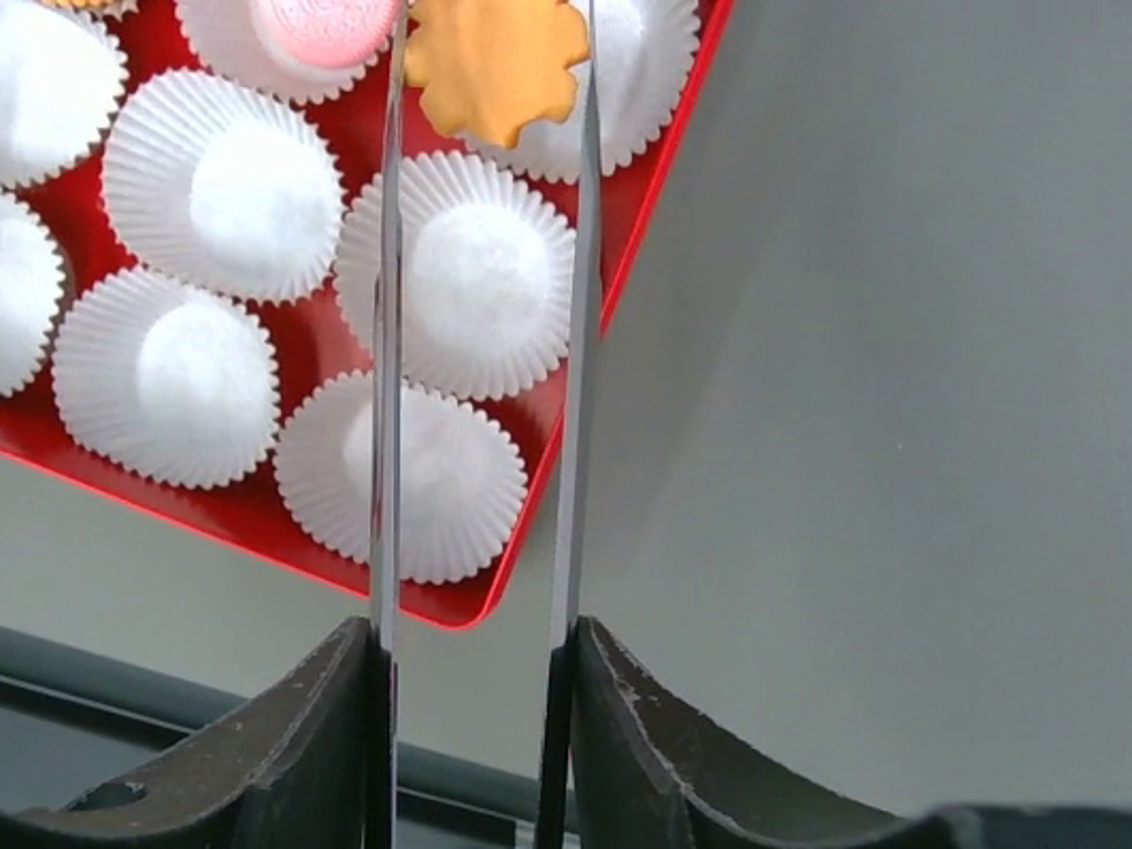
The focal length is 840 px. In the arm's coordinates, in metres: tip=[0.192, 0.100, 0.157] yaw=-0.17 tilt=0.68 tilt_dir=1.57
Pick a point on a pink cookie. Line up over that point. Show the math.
Pink cookie: pixel (326, 32)
Spot straight below the gripper: (521, 522)
Offset right in the picture ≈ -0.065 m
Offset up in the picture ≈ 0.145 m
Picture right, in the arm's axes = (cos(yaw), sin(yaw)) = (cos(-0.17), sin(-0.17)) = (0.986, -0.169)
Picture up, in the arm's axes = (-sin(yaw), cos(yaw)) = (0.169, 0.986)
Move = offset right * picture right + offset up * picture up = -0.065 * (0.986, -0.169) + 0.145 * (0.169, 0.986) = (-0.040, 0.154) m
Goal = tip + move = (0.192, 0.100) + (-0.040, 0.154) = (0.152, 0.254) m
Distance to move = sqrt((-0.040)^2 + 0.154^2) = 0.159 m
Already lined up (within 0.02 m)? 0.159 >= 0.02, so no
